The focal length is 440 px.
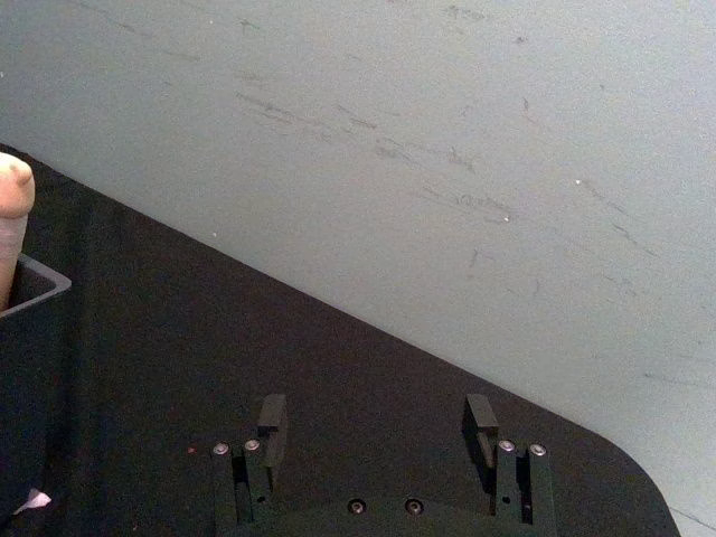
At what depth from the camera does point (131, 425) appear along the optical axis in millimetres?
264

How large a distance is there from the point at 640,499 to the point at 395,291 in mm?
277

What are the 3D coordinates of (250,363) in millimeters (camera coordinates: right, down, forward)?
(-82, 73, 343)

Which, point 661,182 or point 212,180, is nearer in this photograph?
point 661,182

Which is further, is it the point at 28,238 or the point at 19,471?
the point at 28,238

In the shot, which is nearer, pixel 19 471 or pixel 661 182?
pixel 19 471

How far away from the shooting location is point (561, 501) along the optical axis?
34.1cm

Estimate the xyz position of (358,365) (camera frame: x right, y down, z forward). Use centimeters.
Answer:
(0.3, 8.4, 38.6)

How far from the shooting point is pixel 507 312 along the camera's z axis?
0.41 meters

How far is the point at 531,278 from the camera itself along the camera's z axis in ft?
1.30

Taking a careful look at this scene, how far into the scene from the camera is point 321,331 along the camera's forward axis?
408mm

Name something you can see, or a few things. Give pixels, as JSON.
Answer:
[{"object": "spoon handle", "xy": [12, 218]}]

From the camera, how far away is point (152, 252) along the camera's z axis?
0.42m

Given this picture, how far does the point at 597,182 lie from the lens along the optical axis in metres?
0.35

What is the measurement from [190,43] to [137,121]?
0.336 feet

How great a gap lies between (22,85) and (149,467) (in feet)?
1.49

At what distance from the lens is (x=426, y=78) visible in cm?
36.0

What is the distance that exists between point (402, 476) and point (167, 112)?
395 millimetres
